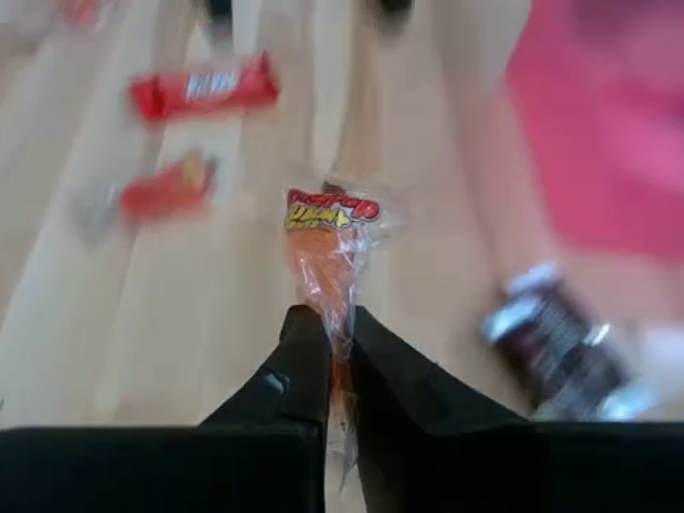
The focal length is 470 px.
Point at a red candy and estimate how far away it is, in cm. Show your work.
Pixel: (207, 90)
Opposite edges: (135, 105), (273, 77)
Span in the image = sqrt((273 - 135)**2 + (105 - 77)**2) = 141 px
Actual span ~ 8.6 cm
Depth = focal length * actual span / span in the image = 470 * 8.6 / 141 = 28.7 cm
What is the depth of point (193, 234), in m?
0.235
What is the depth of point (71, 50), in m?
0.294
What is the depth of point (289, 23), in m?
0.340
